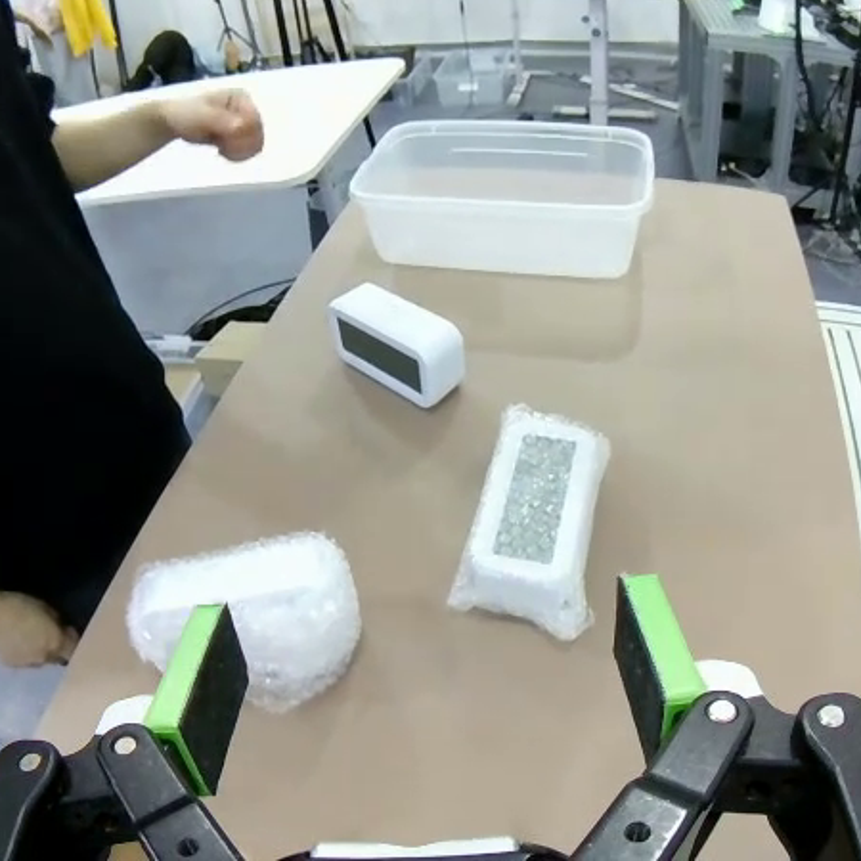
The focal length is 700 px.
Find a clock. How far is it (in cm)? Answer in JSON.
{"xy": [408, 349], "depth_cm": 59.2}
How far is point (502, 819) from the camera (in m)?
0.378
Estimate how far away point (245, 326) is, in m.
1.900
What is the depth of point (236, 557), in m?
0.447
